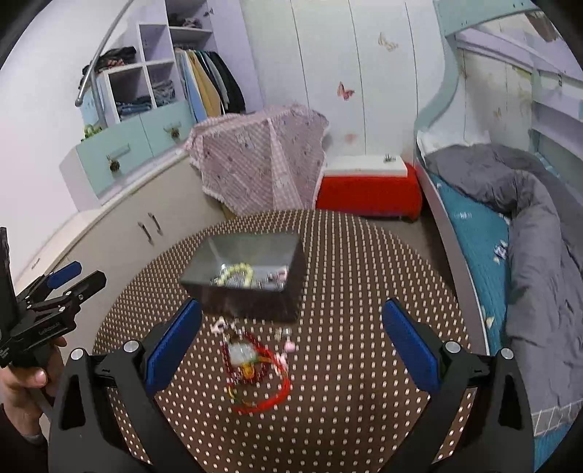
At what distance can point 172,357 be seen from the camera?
7.2 centimetres

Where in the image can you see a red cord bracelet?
(269, 385)

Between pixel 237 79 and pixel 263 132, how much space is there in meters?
0.816

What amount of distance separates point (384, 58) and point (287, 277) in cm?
158.5

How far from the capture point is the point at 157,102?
34.82 inches

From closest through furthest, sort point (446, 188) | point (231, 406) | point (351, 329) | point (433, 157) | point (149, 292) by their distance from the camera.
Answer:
point (231, 406) < point (351, 329) < point (149, 292) < point (446, 188) < point (433, 157)

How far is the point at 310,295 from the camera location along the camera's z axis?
28.2 cm

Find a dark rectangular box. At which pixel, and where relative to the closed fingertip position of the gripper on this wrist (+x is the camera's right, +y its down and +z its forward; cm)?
(251, 291), offset (-4.1, 1.8, 9.5)

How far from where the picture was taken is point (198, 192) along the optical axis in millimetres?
1108

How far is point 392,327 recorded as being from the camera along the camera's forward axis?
95 mm

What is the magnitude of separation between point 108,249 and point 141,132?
55.7 cm

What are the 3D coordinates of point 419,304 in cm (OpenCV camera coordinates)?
(15.8, 8.2, 23.3)

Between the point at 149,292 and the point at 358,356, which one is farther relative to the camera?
the point at 149,292

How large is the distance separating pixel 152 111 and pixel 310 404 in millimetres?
1234

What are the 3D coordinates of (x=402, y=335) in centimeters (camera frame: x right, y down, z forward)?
(4.9, 4.2, 8.3)

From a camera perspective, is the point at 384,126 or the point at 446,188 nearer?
the point at 446,188

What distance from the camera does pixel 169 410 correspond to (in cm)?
16.9

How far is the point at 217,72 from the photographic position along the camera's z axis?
1.120 meters

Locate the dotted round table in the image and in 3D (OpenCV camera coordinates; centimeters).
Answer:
(364, 291), at (9.4, 6.8, 26.9)

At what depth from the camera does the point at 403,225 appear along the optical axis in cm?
138.9
